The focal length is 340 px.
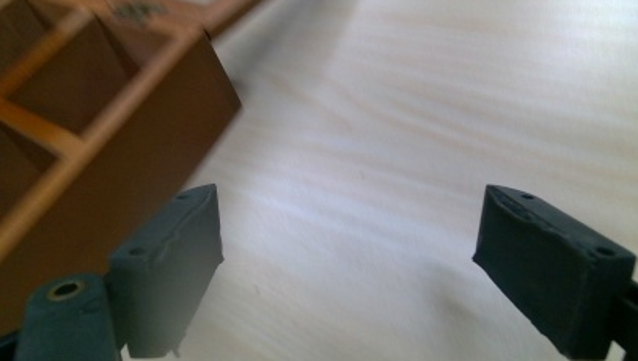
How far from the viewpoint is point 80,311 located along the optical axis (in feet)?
0.18

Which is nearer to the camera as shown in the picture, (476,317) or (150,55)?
(476,317)

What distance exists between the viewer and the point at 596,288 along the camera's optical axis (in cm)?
6.1

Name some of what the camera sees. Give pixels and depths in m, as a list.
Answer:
- box (134, 151): 0.135 m

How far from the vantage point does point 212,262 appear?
9.1 centimetres

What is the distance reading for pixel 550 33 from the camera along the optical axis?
0.582 feet

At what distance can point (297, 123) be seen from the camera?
17.7 centimetres

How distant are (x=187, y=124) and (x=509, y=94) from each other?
6.03 inches

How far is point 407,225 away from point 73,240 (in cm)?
12.9

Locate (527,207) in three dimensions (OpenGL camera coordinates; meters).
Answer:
(0.047, -0.006, -0.076)

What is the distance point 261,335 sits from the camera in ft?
0.43

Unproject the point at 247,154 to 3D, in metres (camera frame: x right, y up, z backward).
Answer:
(-0.036, 0.013, -0.173)

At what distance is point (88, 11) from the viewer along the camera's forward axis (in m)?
0.16

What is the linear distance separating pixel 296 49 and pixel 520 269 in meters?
0.17

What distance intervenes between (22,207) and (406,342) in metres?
0.14

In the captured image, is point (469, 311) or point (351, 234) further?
point (351, 234)

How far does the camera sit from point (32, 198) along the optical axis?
11.2 cm

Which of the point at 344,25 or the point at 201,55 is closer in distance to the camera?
the point at 201,55
